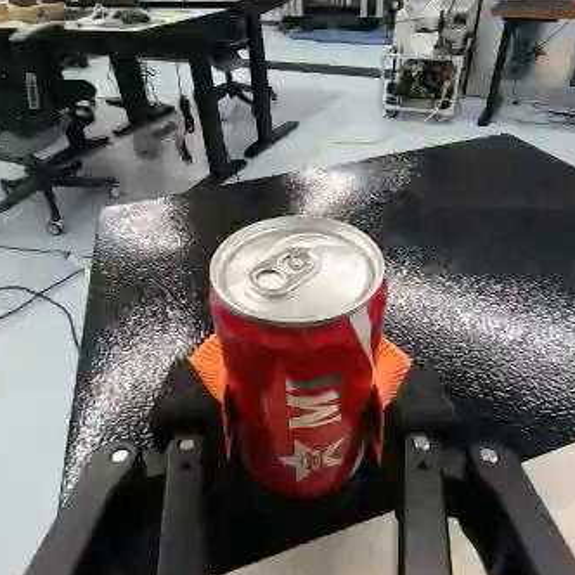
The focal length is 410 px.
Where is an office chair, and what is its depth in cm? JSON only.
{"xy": [9, 77], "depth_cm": 150.2}
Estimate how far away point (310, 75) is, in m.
3.883
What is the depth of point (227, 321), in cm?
12.4
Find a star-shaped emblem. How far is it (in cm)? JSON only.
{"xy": [312, 459], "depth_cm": 15.4}
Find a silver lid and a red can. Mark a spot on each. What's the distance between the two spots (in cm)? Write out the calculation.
Silver lid: pixel (295, 271), depth ≈ 12.9 cm
Red can: pixel (302, 362), depth ≈ 12.1 cm
Difference in the image plane ≈ 2.7 cm
Depth difference = 12.9 - 12.1 = 0.8 cm
Total distance = √(difference in the image plane² + depth difference²) = √(2.7² + 0.8²) = 2.8 cm
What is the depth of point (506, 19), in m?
2.395
